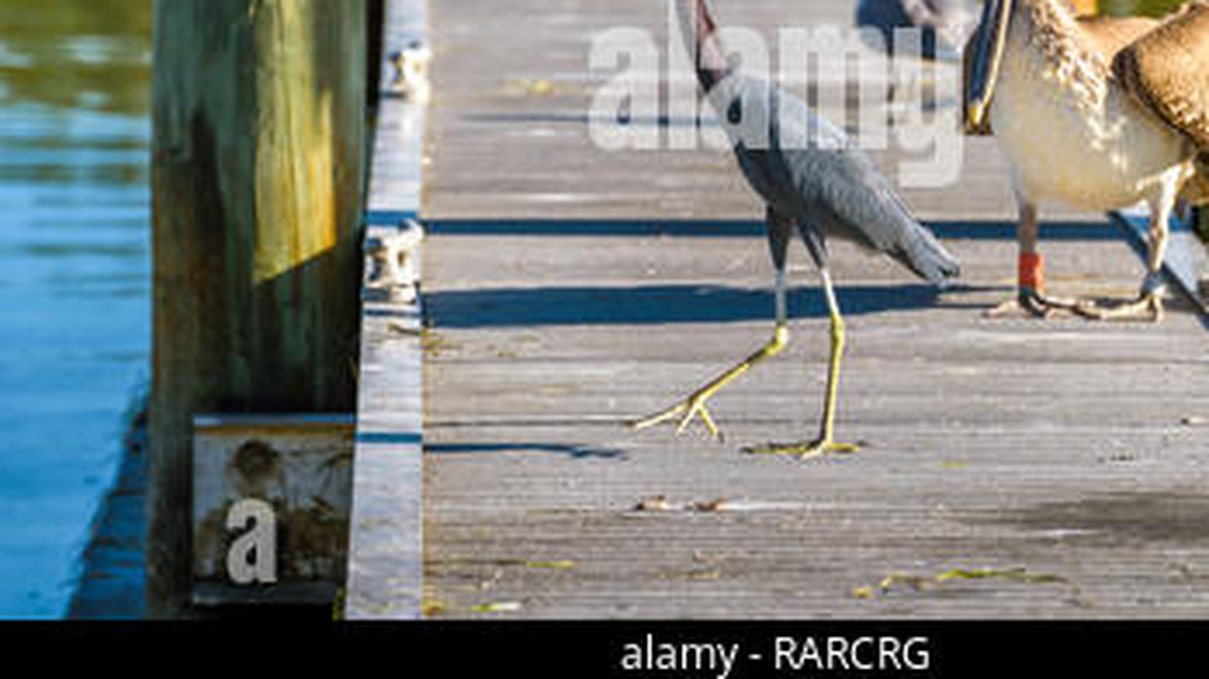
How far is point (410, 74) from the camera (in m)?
20.156
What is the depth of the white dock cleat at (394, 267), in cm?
1518.7
